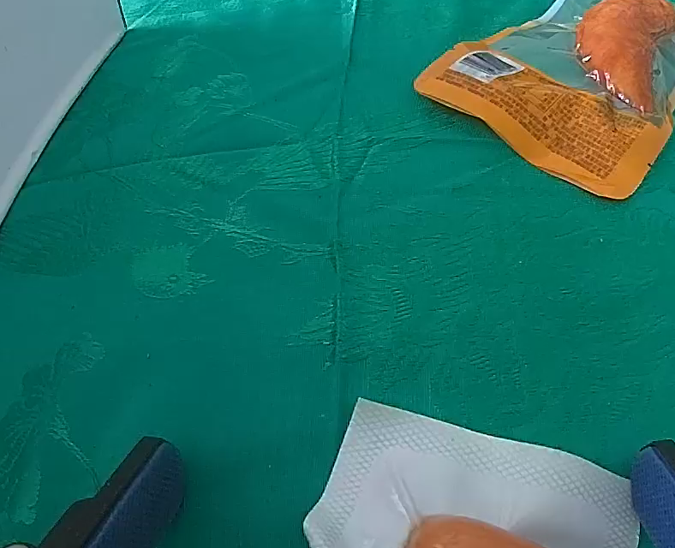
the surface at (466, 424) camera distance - 11.2 cm
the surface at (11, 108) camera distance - 17.5 cm
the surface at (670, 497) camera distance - 7.9 cm
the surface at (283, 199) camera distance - 16.2 cm
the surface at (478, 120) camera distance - 17.9 cm
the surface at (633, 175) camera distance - 15.5 cm
